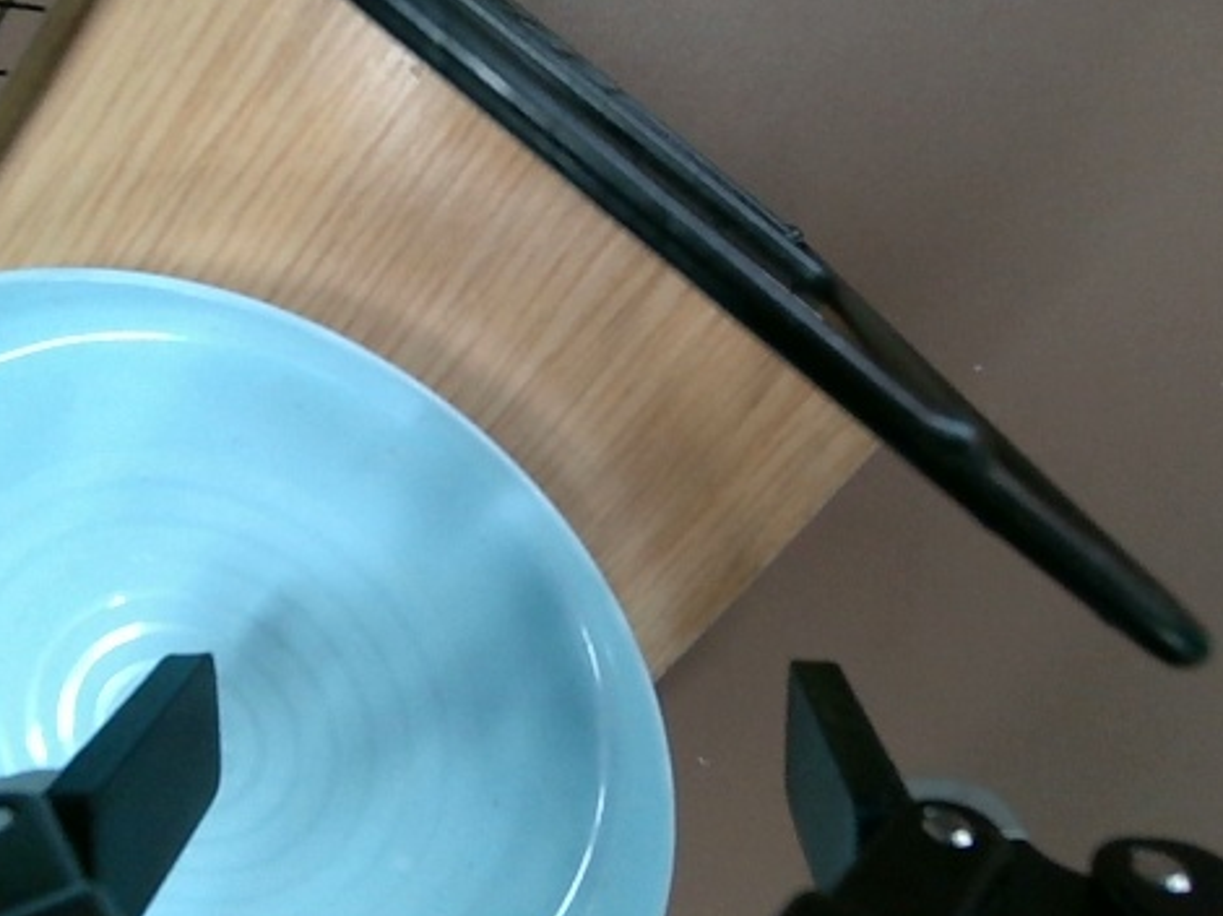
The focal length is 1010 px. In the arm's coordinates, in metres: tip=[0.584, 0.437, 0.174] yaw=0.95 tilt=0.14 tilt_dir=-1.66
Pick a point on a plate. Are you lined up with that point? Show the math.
Plate: at (27, 487)
Where the gripper would land: (522, 660)
Error right in the image: about -0.085 m
Error up in the image: about 0.030 m
Image right, in the arm's axes = (cos(yaw), sin(yaw)) = (cos(0.95), sin(0.95)) = (0.582, 0.813)
Image up, in the arm's axes = (-sin(yaw), cos(yaw)) = (-0.813, 0.582)
Move = error right * image right + error up * image up = -0.085 * (0.582, 0.813) + 0.030 * (-0.813, 0.582) = (-0.074, -0.052) m
Goal = tip + move = (0.584, 0.437) + (-0.074, -0.052) = (0.510, 0.385) m
Distance to move = sqrt((-0.074)^2 + (-0.052)^2) = 0.090 m
Lined up (within 0.02 m)? 0.090 >= 0.02, so no
